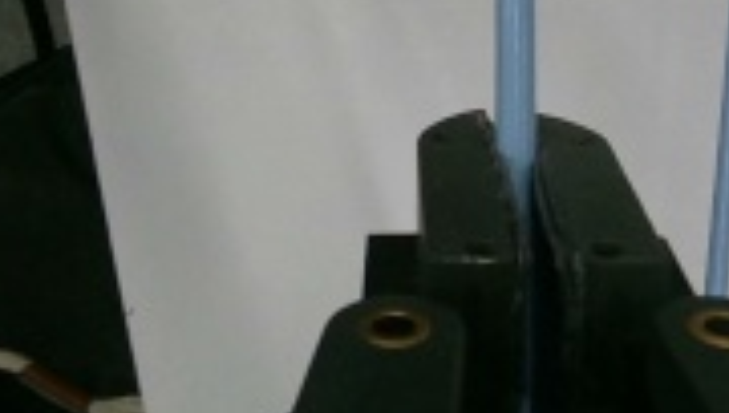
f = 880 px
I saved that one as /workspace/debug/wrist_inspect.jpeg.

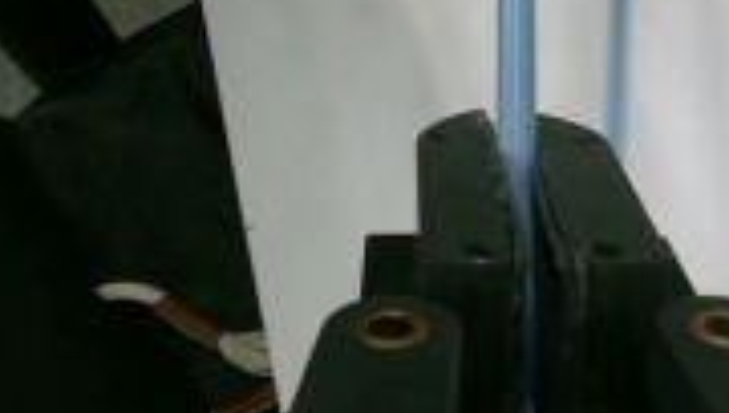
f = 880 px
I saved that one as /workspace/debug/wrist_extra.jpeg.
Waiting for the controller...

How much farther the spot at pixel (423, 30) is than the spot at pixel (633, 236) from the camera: 0.178 metres.
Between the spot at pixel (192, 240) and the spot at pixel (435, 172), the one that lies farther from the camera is the spot at pixel (192, 240).
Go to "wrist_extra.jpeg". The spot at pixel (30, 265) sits 0.354 metres from the camera.
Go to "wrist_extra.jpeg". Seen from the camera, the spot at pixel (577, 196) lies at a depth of 0.090 metres.
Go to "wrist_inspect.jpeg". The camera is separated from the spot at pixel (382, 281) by 0.091 metres.
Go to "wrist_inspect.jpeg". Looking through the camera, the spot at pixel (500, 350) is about 0.080 metres away.
